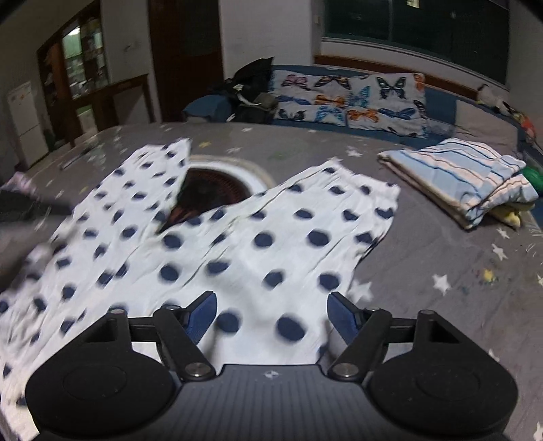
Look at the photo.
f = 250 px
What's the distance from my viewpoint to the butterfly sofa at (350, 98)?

155 cm.

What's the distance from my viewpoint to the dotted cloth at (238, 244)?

25 cm.

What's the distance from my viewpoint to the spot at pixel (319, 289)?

20 cm.

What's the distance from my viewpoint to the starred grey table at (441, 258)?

23 cm.

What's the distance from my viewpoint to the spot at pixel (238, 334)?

18 cm.

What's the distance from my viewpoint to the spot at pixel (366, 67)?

174 cm.

